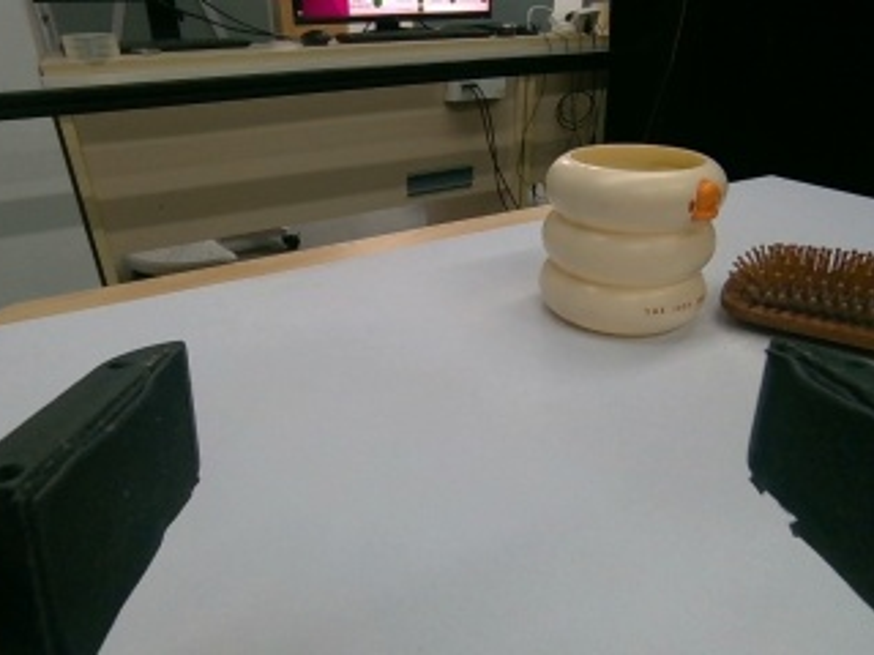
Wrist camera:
Edge to edge, the cream ribbed container near 635,192 spans ten centimetres.
The wooden hairbrush near 867,301 is at a depth of thirty-four centimetres.
